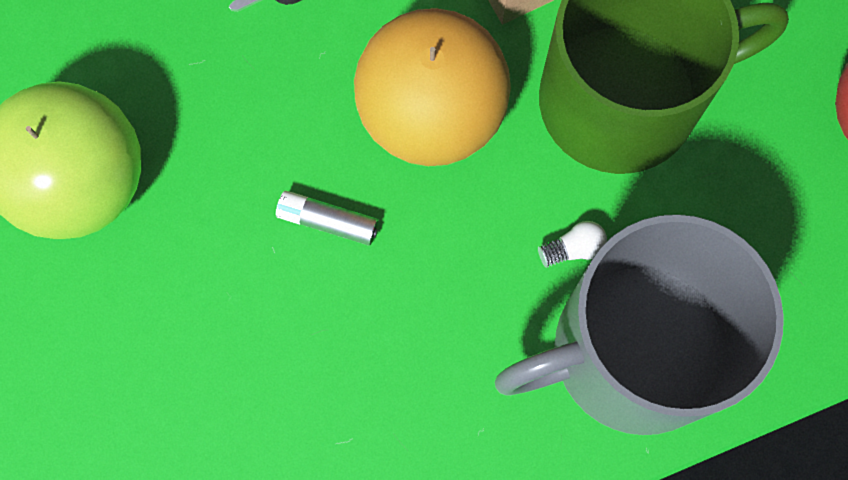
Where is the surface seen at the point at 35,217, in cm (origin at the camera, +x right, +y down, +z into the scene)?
(-18.0, -1.0, 51.9)

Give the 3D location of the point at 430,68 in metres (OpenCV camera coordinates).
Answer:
(0.003, -0.079, 0.517)

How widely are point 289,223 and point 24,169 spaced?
0.13 m

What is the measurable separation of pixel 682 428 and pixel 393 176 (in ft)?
0.63

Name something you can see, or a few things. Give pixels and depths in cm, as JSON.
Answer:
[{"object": "bulb", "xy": [574, 244], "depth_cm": 55.1}, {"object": "mug", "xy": [642, 74], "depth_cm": 58.7}]

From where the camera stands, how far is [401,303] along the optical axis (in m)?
0.56

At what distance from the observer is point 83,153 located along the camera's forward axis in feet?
1.68

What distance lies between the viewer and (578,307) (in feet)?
1.53

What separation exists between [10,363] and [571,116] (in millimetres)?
301

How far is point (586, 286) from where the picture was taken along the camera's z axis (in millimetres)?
470

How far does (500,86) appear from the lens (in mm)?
532

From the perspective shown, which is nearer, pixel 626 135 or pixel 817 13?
pixel 626 135

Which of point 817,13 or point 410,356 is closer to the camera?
point 410,356

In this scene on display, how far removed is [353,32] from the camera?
0.60 metres

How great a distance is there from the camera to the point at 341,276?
0.56 meters

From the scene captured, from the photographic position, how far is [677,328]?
0.55 metres

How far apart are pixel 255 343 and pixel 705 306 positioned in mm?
224

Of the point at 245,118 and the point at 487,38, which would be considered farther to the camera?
the point at 245,118
